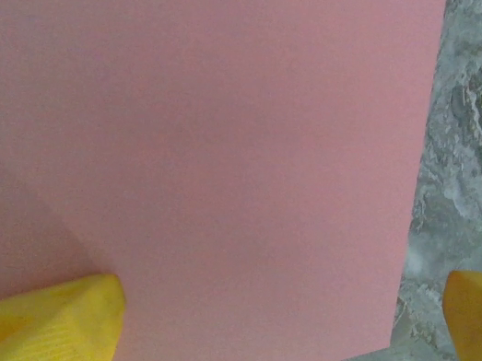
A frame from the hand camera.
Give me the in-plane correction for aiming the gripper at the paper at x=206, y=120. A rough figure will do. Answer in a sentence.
To point right at the paper at x=206, y=120, I need to shift 2 cm left and 4 cm up.
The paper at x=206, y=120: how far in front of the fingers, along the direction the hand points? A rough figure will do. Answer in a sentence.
Projected onto the approach axis, the distance from the fingertips to the paper at x=206, y=120 comes to 3 cm.
